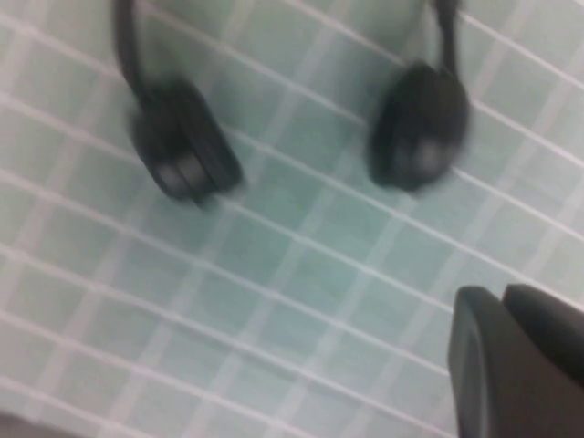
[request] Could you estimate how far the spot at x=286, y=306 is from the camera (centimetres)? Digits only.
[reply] 29
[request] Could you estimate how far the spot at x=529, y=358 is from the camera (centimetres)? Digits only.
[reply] 8
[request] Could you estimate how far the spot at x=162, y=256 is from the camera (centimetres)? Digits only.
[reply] 27
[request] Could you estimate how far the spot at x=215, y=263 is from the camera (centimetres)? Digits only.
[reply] 28
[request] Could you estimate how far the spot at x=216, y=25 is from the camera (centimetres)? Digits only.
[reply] 26
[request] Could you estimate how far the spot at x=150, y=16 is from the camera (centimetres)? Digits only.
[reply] 26
